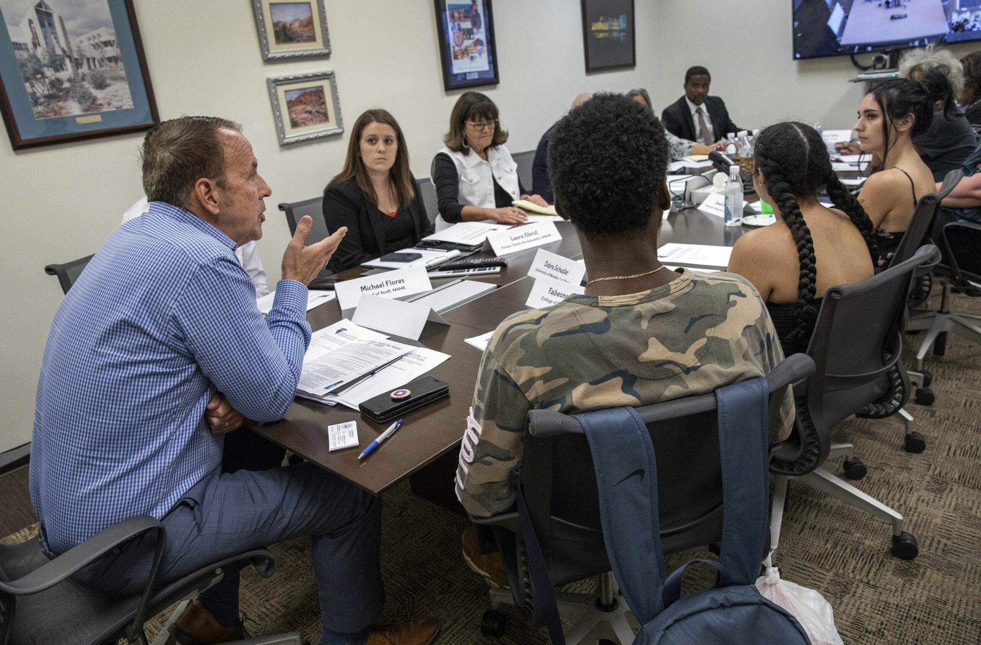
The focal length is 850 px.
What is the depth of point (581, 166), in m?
1.26
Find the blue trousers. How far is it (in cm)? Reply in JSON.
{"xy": [264, 525], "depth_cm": 162.3}
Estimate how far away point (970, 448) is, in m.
2.42
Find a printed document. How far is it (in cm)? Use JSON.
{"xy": [346, 364], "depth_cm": 181.1}
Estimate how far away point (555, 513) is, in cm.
136.6
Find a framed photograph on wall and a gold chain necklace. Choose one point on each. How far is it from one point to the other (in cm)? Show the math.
Framed photograph on wall: pixel (305, 106), depth ≈ 371.4 cm
Gold chain necklace: pixel (626, 277), depth ≈ 128.9 cm
Difference across the image ≈ 134.7 cm
Depth difference = 371.4 - 128.9 = 242.5 cm
Straight-line distance = sqrt(difference across the image^2 + depth difference^2) = sqrt(134.7^2 + 242.5^2) = 277.4 cm
